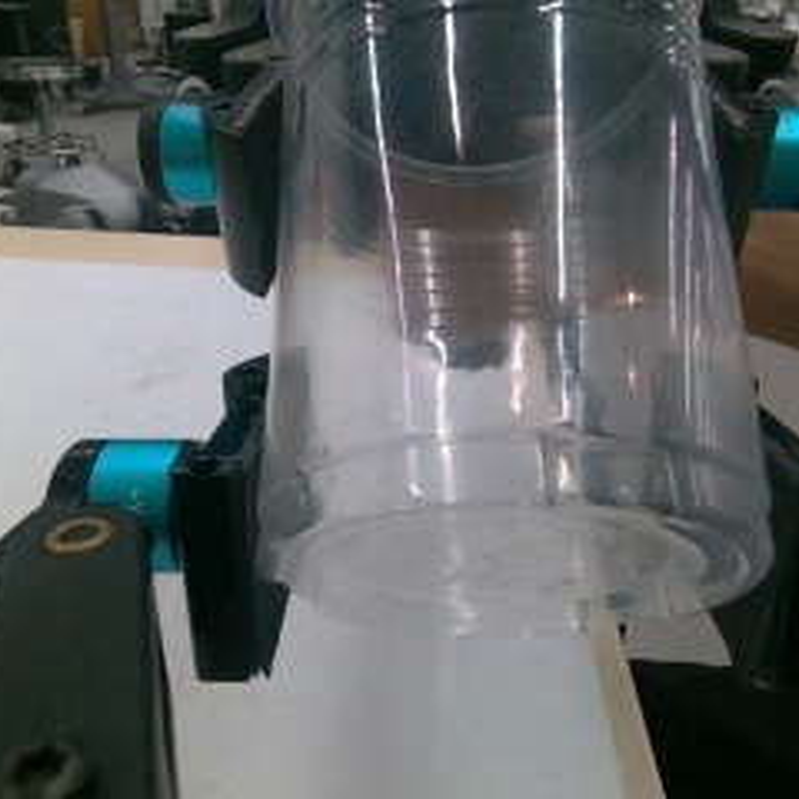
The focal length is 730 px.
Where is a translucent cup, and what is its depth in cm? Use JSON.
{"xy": [511, 484], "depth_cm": 7.1}
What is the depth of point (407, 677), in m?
0.248
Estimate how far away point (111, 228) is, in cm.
184.6
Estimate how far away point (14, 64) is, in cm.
249.9
